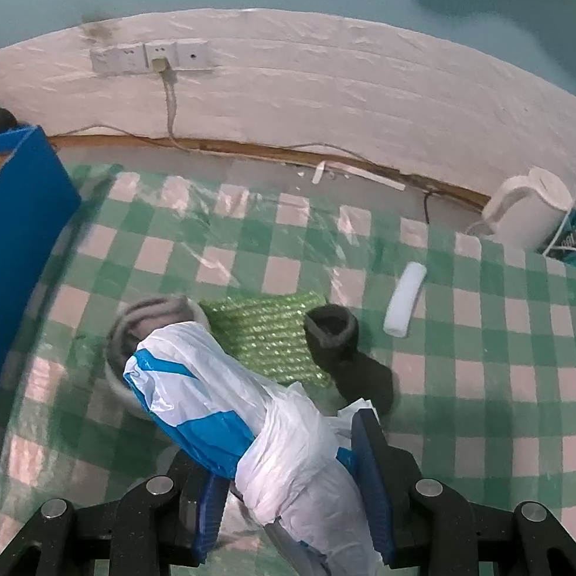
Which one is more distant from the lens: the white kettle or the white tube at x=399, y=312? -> The white kettle
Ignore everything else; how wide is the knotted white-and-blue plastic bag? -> Roughly 3.0 centimetres
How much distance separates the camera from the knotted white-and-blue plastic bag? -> Roughly 9.1 centimetres
